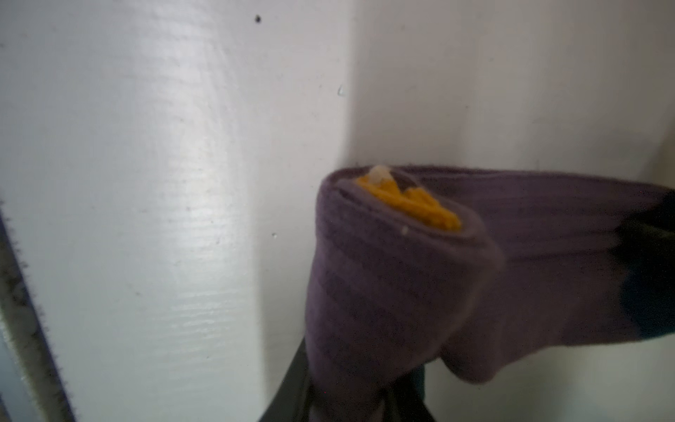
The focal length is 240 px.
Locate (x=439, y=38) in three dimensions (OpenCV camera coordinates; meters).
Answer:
(0.033, -0.054, 0.082)

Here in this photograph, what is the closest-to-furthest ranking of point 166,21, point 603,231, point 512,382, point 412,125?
point 166,21 → point 412,125 → point 603,231 → point 512,382

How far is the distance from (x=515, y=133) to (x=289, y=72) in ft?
0.302

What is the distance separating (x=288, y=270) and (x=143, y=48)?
0.079 m

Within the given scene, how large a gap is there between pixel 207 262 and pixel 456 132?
10.5 cm

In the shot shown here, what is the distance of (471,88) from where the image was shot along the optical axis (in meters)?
0.089

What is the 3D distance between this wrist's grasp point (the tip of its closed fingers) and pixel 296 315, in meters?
0.021

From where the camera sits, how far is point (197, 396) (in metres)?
0.102

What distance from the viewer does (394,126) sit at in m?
0.087

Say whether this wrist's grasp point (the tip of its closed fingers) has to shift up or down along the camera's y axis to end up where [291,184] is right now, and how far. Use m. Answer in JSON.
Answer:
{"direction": "up", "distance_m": 0.058}

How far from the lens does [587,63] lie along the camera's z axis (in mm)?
97

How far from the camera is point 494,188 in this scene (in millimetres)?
97

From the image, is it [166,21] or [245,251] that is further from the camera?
[245,251]

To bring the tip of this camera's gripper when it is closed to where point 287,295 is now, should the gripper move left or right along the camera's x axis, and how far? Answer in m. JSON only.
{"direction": "left", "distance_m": 0.022}

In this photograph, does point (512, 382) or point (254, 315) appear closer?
point (254, 315)

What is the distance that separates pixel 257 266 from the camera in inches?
3.59

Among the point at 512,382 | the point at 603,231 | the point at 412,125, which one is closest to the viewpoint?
the point at 412,125

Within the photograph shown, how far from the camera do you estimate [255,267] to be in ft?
0.299

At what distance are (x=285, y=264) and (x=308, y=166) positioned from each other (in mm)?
37

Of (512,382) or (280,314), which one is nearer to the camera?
(280,314)

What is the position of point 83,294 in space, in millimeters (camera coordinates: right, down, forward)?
(-90, 29, 81)

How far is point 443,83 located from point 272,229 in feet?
0.264

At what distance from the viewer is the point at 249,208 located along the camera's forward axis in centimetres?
8.5

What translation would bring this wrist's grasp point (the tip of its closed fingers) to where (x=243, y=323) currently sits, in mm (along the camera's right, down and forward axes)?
(-40, -5, 2)

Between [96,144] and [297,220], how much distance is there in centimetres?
6.4

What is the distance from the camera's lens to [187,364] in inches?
3.80

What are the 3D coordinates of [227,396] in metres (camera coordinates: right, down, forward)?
(-0.051, 0.079, 0.105)
